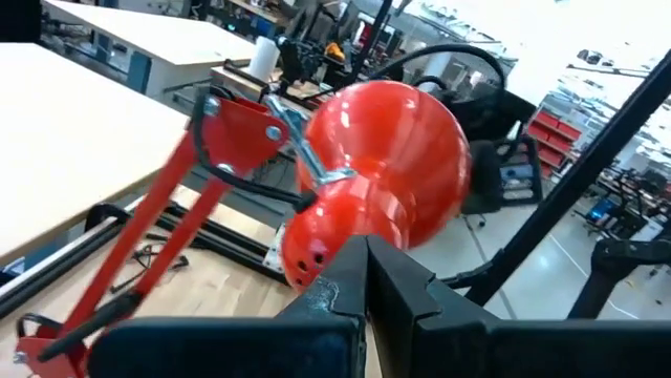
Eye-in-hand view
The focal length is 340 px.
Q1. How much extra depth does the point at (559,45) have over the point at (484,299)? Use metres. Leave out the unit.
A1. 3.53

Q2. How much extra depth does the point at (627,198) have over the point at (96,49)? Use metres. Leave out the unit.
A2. 1.51

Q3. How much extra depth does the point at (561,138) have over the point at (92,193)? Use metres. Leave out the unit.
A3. 3.79

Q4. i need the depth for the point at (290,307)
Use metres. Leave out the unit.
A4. 0.06

